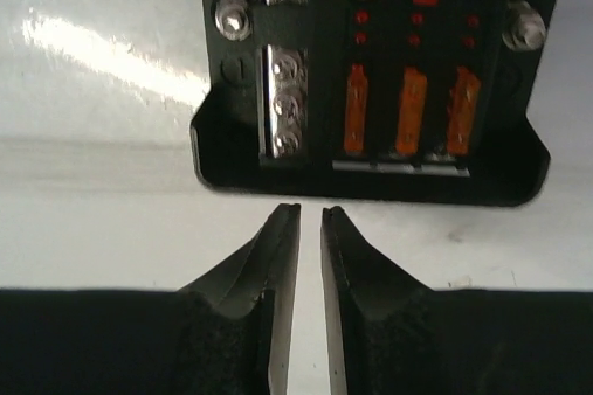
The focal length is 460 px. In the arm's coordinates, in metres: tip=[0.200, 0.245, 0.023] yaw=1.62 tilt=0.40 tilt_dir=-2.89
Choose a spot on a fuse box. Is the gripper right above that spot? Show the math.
Fuse box: pixel (384, 40)
Going straight down, the gripper lands at: (304, 194)
Error right in the picture ~ 0.022 m
Error up in the picture ~ 0.061 m
Picture right, in the arm's axes = (cos(yaw), sin(yaw)) = (cos(1.62), sin(1.62)) = (-0.049, 0.999)
Picture up, in the arm's axes = (-sin(yaw), cos(yaw)) = (-0.999, -0.049)
Move = error right * picture right + error up * picture up = 0.022 * (-0.049, 0.999) + 0.061 * (-0.999, -0.049) = (-0.062, 0.019) m
New position = tip + move = (0.200, 0.245) + (-0.062, 0.019) = (0.138, 0.264) m
Distance to move = sqrt((-0.062)**2 + 0.019**2) = 0.065 m
Lined up (within 0.02 m)? 0.065 >= 0.02, so no
